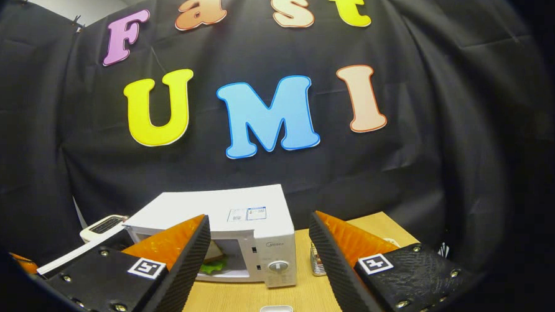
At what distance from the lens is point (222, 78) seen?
2.201ft

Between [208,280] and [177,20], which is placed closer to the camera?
[208,280]

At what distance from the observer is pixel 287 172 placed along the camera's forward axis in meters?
0.761

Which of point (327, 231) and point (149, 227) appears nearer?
point (327, 231)

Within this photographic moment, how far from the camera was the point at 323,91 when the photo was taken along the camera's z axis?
72.8 cm

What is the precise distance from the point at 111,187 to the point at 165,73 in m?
0.601

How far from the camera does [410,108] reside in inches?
28.40

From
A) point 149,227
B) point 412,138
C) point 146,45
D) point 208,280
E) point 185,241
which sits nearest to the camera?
point 185,241

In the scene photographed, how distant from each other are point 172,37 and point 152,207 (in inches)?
29.26

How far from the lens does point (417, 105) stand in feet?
2.309

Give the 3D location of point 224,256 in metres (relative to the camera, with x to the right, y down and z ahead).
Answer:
(-0.145, 0.351, 0.514)

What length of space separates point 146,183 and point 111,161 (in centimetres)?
19.5

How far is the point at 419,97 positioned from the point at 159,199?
3.675 feet

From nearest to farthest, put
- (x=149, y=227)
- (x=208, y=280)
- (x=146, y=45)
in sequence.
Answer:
(x=149, y=227) → (x=208, y=280) → (x=146, y=45)

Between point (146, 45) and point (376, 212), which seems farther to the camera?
point (376, 212)

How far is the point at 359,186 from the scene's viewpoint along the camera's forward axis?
30.67 inches

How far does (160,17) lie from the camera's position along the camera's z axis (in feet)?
1.841

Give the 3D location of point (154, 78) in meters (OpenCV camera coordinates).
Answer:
(-0.479, -0.337, 0.614)

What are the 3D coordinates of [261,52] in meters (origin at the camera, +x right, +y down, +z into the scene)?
(-0.054, -0.452, 0.673)

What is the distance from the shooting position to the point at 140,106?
0.617 m

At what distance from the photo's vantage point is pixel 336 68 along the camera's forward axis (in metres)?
0.718

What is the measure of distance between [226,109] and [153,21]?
24.07 inches

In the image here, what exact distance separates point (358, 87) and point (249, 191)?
62.0cm
